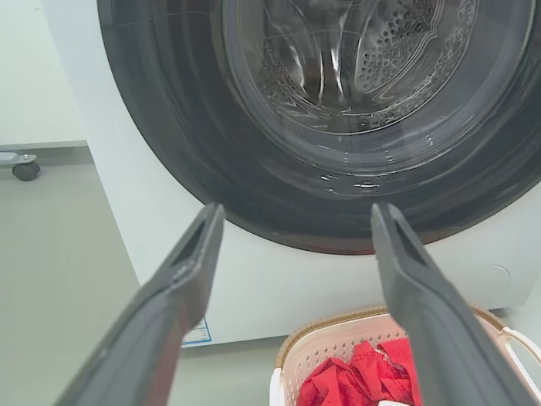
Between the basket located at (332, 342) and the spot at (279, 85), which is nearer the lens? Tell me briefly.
The spot at (279, 85), it seems.
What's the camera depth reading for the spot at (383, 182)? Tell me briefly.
Looks like 43.0 cm.
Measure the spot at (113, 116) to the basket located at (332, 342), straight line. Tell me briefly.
36.7 cm or so.
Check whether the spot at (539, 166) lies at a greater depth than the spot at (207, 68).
Yes
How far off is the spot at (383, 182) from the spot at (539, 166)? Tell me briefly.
18.5 cm
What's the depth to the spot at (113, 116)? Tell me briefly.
37.7 cm.
